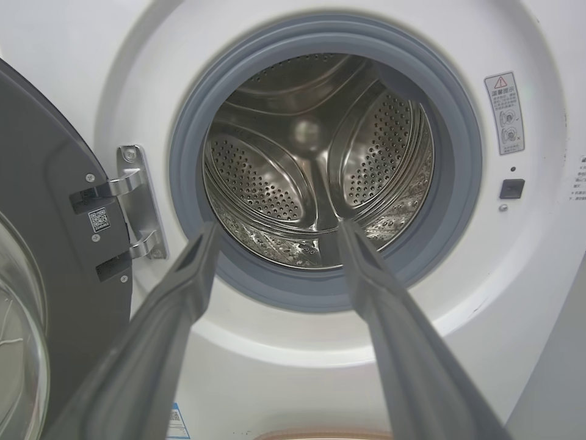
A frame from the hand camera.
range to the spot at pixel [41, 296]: 24.9 cm
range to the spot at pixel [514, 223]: 35.2 cm
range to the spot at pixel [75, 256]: 27.0 cm
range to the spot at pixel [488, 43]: 27.1 cm
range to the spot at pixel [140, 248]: 33.7 cm
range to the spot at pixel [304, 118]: 67.8 cm
